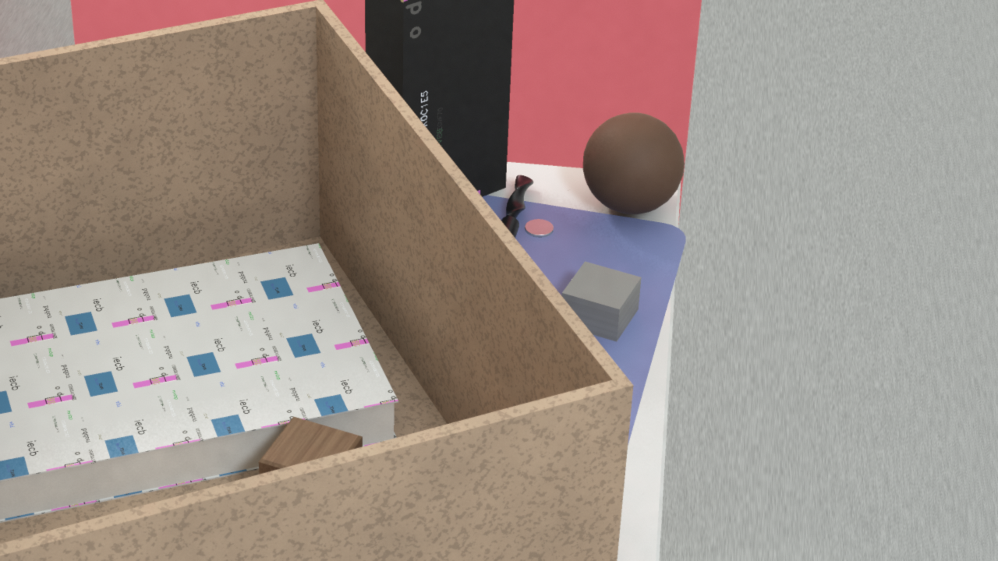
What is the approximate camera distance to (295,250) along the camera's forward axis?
1281 mm

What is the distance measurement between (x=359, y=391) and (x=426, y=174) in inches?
5.18

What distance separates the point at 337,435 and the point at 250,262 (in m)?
0.186

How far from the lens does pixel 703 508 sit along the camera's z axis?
7.054ft

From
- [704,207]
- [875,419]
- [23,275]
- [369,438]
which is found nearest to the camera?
[369,438]

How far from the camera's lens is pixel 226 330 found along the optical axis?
1214 mm

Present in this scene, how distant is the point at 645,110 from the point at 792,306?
717mm

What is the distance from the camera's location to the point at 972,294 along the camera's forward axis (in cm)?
247.2

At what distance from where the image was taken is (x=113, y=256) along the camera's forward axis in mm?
1286

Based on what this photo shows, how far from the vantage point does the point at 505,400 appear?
1.103 m

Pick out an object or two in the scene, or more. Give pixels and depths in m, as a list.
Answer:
- coin (539, 228): 1.364 m
- ball (633, 163): 1.340 m

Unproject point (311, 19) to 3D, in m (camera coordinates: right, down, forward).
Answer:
(-0.112, -0.157, 1.252)

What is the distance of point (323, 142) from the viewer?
1.295m

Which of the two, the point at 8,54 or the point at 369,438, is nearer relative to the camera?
the point at 369,438

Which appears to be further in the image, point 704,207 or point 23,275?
point 704,207

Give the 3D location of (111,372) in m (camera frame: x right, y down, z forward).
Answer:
(-0.219, 0.052, 1.179)

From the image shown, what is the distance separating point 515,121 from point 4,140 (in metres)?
0.666

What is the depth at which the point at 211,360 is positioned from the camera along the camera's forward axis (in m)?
1.191
